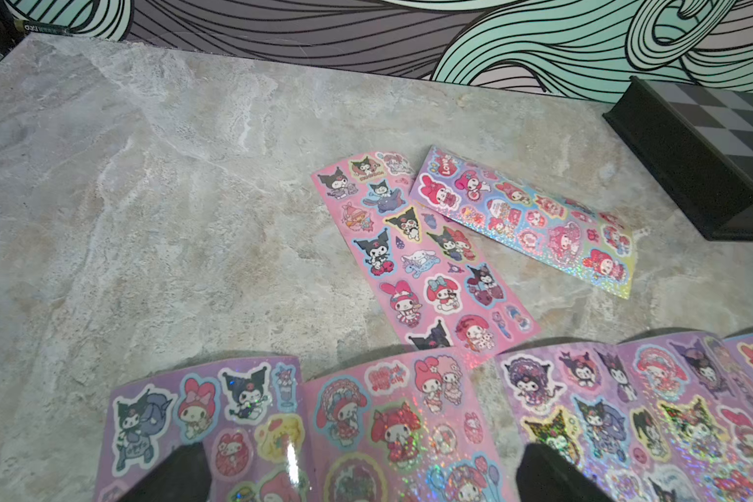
What forward distance along the gripper's pointing direction separates the fingertips from the pink sticker sheet located at x=693, y=420 (mm)?
=> 69
lateral delta fingertips to the pink sticker sheet located at x=693, y=420
Use mm. Positive means right.
=> +190
